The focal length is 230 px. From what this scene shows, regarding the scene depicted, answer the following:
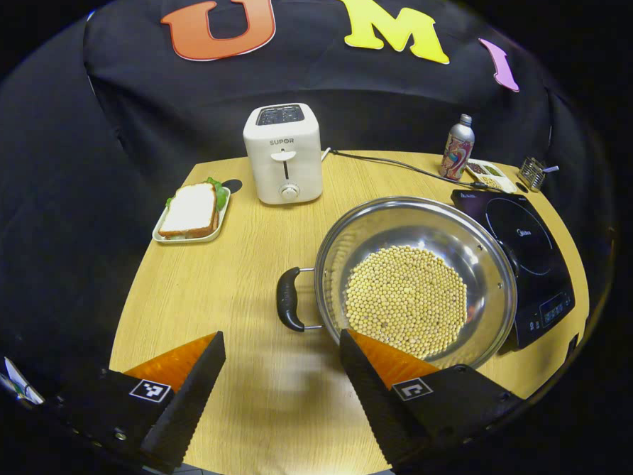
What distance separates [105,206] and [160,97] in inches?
15.76

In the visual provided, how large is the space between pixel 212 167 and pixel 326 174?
311 millimetres

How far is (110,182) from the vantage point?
0.453 m

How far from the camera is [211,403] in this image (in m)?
0.172

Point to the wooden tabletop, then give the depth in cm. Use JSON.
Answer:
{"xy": [230, 266], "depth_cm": 31.5}

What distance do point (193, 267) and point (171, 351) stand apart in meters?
0.249

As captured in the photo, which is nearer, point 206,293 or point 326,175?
point 206,293

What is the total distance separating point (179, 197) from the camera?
14.65 inches

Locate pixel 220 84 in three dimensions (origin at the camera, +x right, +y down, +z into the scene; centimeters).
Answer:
(-22.6, -45.1, 41.6)

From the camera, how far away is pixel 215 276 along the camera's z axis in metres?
0.303

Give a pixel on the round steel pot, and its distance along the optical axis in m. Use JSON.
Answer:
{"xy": [416, 277], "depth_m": 0.283}

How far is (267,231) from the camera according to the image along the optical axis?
0.363 meters

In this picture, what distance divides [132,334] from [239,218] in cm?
29.3

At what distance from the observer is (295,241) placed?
1.138ft

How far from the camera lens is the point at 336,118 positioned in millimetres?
533

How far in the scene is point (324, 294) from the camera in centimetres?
21.1

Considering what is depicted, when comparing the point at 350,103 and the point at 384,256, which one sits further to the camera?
the point at 350,103

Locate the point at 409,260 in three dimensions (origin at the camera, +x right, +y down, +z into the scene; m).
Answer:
(0.130, 0.036, 0.298)

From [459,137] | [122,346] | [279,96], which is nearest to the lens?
[122,346]
